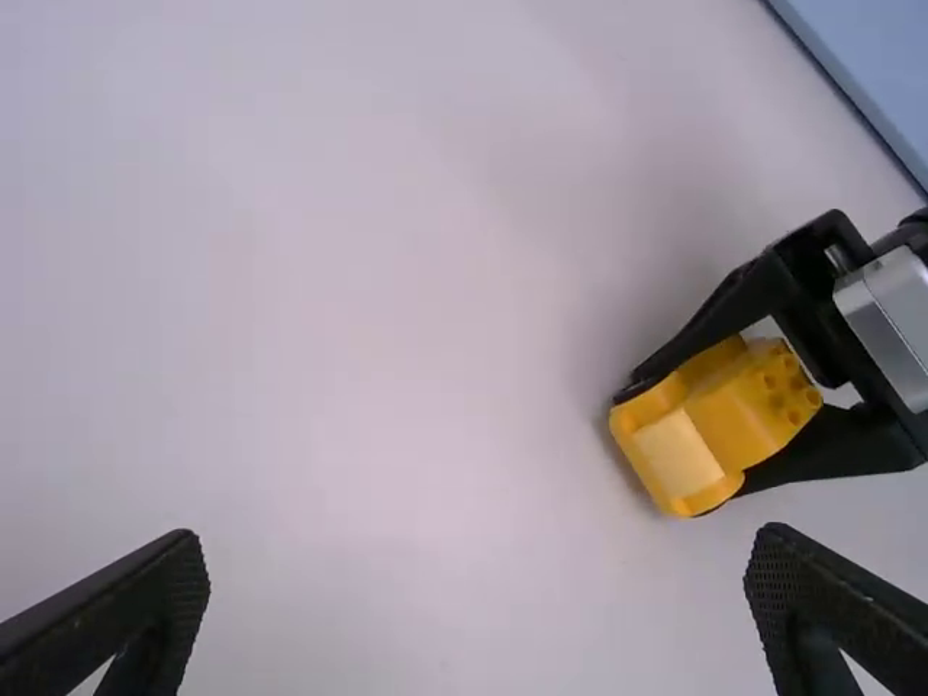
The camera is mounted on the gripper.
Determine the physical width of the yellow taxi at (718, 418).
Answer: Roughly 5.0 cm.
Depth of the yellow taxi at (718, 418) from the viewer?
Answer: Roughly 22.1 cm.
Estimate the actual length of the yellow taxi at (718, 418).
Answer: Roughly 7.8 cm.
